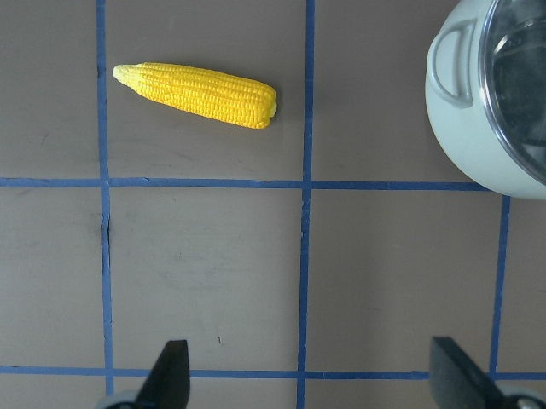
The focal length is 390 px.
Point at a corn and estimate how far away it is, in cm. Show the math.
Position in the image: (200, 92)
Edges: (113, 71), (276, 109)
Size in the image = √((276 - 113)² + (109 - 71)²) = 167 px
Physical size ≈ 18.4 cm
Distance from the camera = focal length · physical size / size in the image = 390 · 18.4 / 167 = 43.0 cm
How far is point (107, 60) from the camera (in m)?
0.453
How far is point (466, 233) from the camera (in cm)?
47.4
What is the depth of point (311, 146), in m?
0.464
